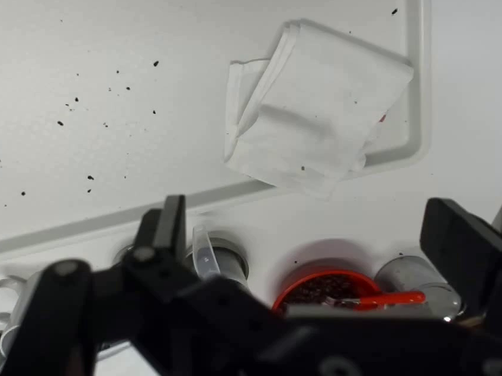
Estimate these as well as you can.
Input: Suppose a half-photo thumbnail must exclude the part of the tray located at <108, 225>. Which half, right or left, should it show? Answer in JSON.
Output: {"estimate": "right"}
Input: If the camera pans right, does the tray located at <108, 225> leave the frame later or earlier than whatever is at the centre right now? Answer in JSON.
Output: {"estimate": "earlier"}
